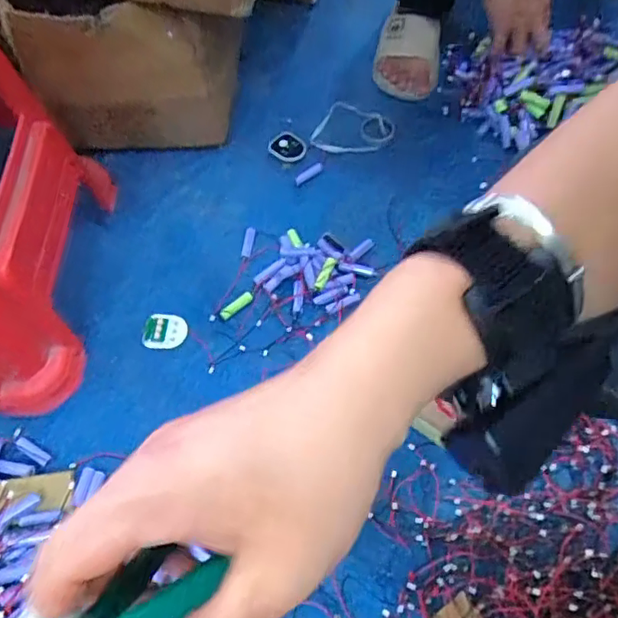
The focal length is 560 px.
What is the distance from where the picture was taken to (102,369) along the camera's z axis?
74.7 cm

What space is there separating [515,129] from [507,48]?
122 millimetres

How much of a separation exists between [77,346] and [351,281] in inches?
14.72

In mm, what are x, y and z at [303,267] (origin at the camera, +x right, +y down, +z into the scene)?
(-8, -59, 796)

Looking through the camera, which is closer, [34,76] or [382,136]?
[34,76]

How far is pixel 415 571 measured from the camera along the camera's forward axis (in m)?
0.608

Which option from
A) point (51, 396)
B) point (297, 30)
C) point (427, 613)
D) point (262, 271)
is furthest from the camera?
point (297, 30)

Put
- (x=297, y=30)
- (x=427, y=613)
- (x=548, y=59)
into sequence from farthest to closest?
(x=297, y=30) → (x=548, y=59) → (x=427, y=613)

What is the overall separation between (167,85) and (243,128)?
0.465 ft

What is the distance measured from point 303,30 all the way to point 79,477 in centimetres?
82.4

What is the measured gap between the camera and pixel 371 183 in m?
0.908

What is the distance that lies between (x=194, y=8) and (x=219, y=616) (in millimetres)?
774

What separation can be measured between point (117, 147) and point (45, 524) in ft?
1.851

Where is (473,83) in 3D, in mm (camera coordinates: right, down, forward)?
(272, -374, 934)

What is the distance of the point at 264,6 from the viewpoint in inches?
38.83

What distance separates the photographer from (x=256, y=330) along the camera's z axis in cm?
76.5

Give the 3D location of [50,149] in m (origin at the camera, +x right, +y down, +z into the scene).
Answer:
(-0.316, -0.195, 0.688)

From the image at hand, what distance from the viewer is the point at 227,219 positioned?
88.0cm

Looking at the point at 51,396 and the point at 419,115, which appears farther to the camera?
the point at 419,115

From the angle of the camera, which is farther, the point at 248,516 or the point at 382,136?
the point at 382,136

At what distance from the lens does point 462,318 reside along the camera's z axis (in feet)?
0.593

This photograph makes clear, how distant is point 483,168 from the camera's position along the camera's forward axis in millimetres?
876

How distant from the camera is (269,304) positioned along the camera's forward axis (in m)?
0.779
